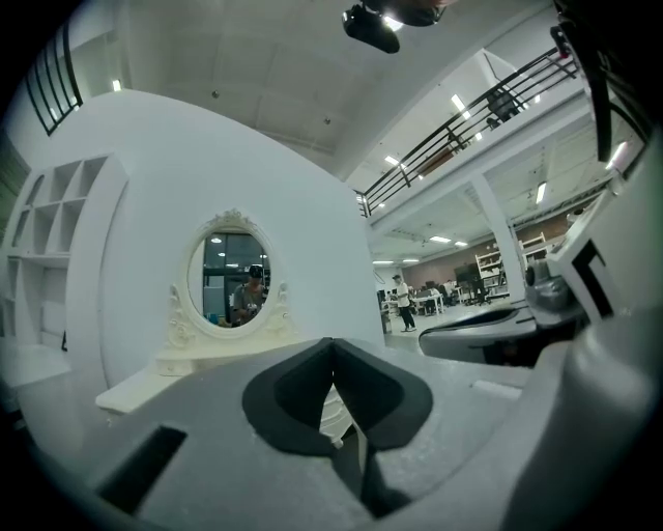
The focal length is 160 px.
How far from the camera would you say the spot at (x=414, y=210) is, in metres?
2.73 metres
How far does the camera sit from the spot at (x=419, y=137), in metres?
3.44 metres
Is the spot at (x=313, y=235) less than 2 metres from the camera? Answer yes or no.
yes
Find the depth of the spot at (x=348, y=283). Give it in metres.
1.14 metres
